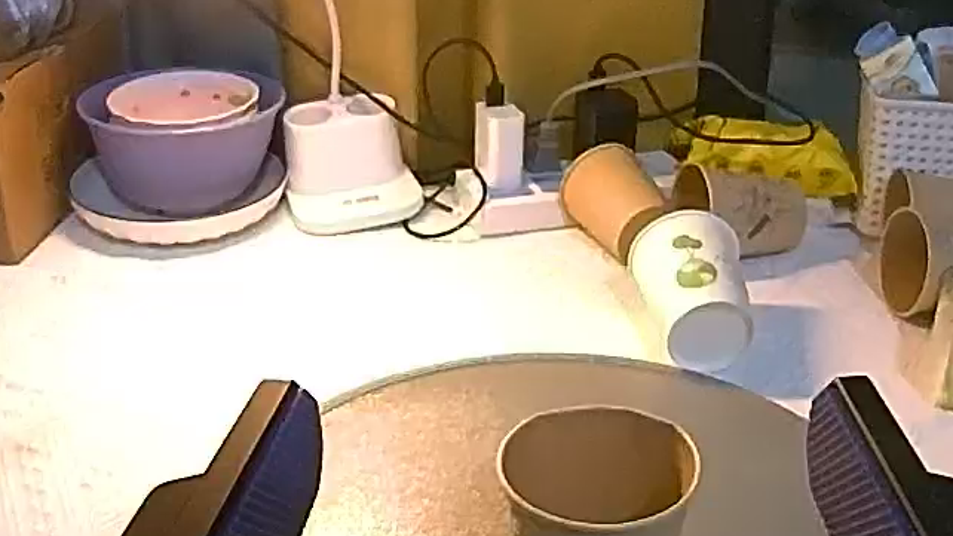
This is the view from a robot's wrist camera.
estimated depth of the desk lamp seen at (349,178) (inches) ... 28.0
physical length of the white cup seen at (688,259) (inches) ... 4.0
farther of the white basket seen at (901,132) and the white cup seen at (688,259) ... white basket
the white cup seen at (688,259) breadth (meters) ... 0.056
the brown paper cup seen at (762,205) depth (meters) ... 0.640
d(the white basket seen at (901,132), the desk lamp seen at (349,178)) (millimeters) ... 431
